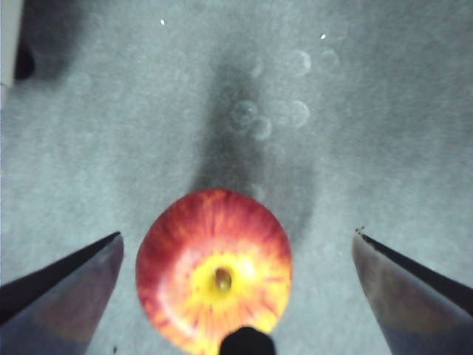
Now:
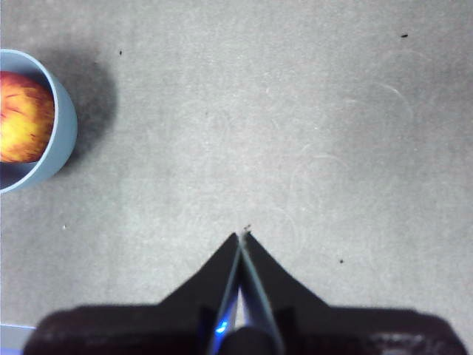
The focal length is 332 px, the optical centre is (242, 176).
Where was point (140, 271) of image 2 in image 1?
out of view
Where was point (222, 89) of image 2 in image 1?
out of view
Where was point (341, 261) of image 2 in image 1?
out of view
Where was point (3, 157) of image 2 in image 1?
out of view
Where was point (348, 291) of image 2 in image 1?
out of view
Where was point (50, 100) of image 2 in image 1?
out of view
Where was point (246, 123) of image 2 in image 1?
out of view
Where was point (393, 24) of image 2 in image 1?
out of view
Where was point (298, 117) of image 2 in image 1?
out of view
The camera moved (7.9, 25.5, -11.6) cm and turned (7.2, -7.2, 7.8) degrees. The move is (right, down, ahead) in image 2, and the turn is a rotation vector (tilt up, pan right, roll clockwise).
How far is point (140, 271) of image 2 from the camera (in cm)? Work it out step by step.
Match in image 1: out of view, so can't triangulate
Estimated depth ≈ 29.1 cm
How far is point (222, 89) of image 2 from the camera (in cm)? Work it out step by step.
Match in image 1: out of view, so can't triangulate
Estimated depth ≈ 29.2 cm
